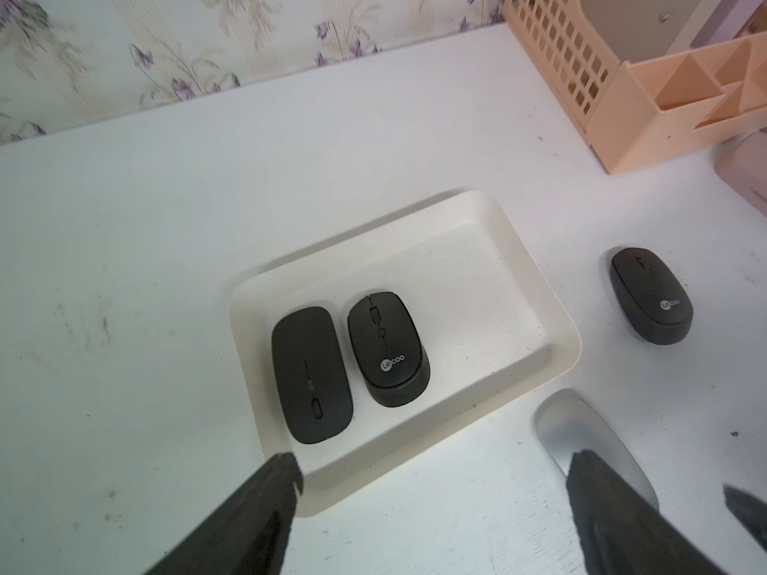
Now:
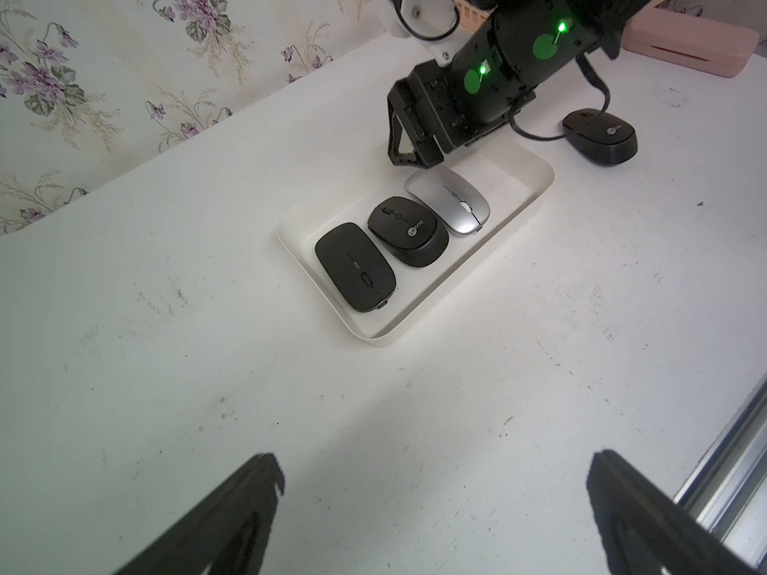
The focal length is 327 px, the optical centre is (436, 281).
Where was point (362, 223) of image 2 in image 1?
[339, 314]
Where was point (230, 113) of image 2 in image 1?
[237, 82]
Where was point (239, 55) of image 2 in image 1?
[261, 17]
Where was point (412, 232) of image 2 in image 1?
[386, 366]
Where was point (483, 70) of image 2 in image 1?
moved
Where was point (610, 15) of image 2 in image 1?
moved
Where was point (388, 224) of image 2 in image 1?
[366, 338]
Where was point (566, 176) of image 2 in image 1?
[594, 333]
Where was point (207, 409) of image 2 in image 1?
[91, 502]
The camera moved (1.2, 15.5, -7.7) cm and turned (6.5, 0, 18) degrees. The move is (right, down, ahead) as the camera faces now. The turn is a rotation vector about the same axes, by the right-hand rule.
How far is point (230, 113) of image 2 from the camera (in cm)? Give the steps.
Same point in image 1: (237, 82)
Lens distortion: small, but non-square pixels can throw off triangulation
Depth ≈ 55.3 cm
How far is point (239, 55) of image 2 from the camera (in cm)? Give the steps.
Same point in image 1: (261, 17)
Lens distortion: small, but non-square pixels can throw off triangulation
Depth ≈ 51.6 cm
